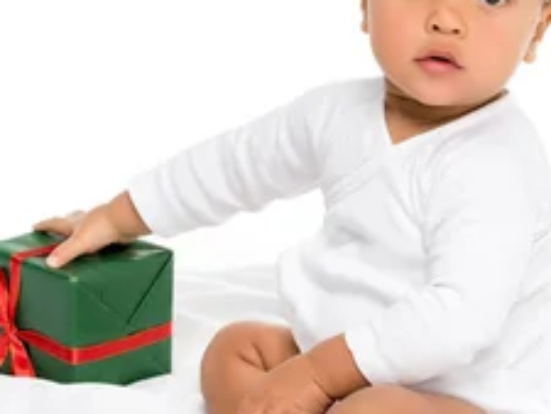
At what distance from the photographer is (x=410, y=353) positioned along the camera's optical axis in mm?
2089

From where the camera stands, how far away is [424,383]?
7.16 ft

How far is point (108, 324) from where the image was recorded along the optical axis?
242 centimetres

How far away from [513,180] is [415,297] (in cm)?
20

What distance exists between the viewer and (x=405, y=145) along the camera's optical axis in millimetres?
2226

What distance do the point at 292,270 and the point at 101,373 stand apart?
1.03ft

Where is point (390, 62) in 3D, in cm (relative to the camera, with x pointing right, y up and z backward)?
(14, 18, -218)

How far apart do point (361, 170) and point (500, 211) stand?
216 millimetres

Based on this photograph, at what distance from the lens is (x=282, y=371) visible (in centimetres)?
216

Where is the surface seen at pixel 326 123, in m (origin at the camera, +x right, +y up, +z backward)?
(0.07, 0.11, -2.34)

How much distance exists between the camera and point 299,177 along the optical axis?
2.44 meters

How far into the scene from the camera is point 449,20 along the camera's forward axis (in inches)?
83.2

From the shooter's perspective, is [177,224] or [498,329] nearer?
[498,329]

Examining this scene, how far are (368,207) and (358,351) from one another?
8.7 inches

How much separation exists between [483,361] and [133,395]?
0.48 metres

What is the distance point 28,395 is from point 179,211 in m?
0.36

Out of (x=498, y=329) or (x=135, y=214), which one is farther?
(x=135, y=214)

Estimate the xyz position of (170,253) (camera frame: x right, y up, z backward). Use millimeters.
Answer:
(-151, -67, -2506)

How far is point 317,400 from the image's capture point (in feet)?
6.94

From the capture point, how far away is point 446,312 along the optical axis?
2.08m
